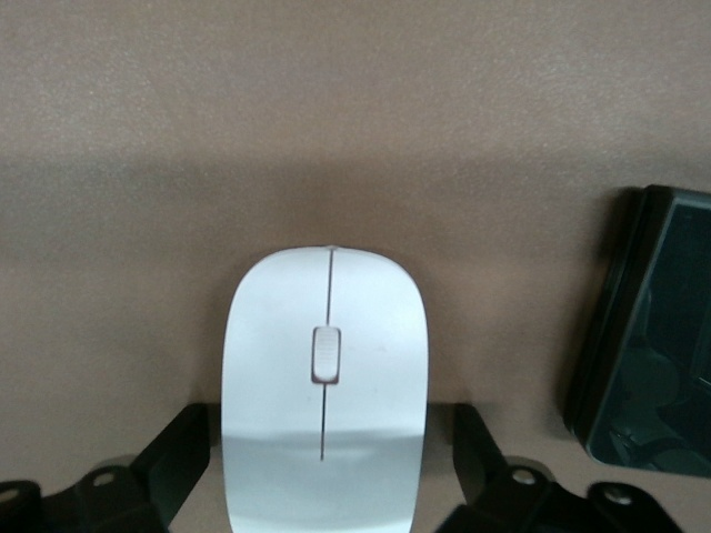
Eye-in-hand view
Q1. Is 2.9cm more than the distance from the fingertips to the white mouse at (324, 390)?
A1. no

